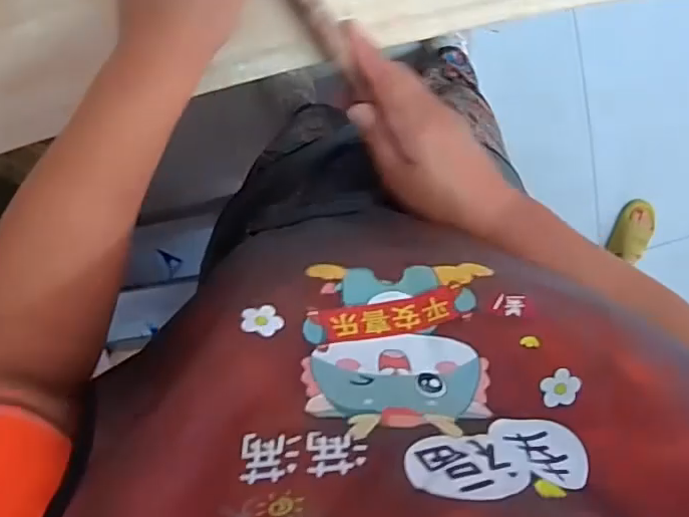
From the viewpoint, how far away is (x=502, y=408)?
0.240 metres

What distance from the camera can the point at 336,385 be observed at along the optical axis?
0.244 m

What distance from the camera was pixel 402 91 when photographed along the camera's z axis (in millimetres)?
396

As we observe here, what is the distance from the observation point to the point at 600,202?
1355 millimetres

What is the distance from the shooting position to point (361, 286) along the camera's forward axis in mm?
285

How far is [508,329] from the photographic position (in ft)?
0.859

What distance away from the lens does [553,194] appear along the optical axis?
1.386 meters

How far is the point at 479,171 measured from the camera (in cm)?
37.7

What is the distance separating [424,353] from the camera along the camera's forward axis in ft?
0.857
